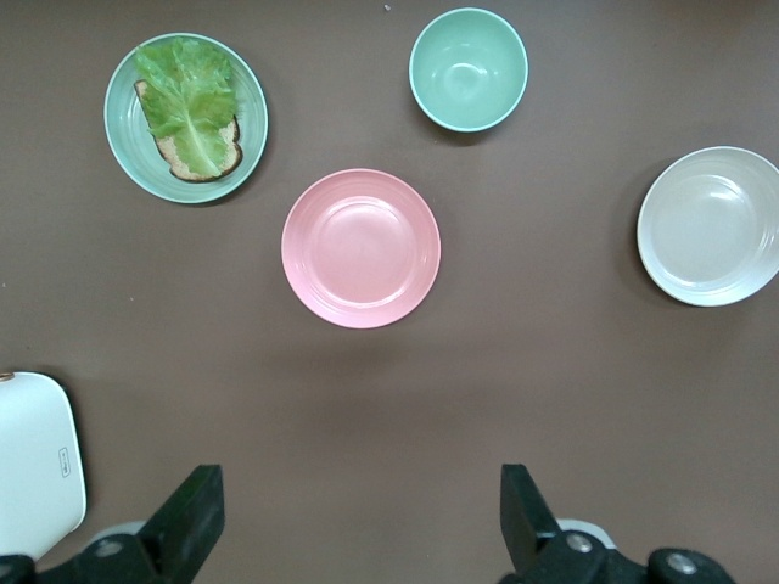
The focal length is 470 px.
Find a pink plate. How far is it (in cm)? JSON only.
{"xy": [362, 250], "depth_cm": 60.8}
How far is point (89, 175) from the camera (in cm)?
60.5
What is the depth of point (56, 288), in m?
0.62
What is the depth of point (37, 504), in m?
0.56
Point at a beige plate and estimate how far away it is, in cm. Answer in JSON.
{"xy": [710, 224], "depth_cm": 59.3}
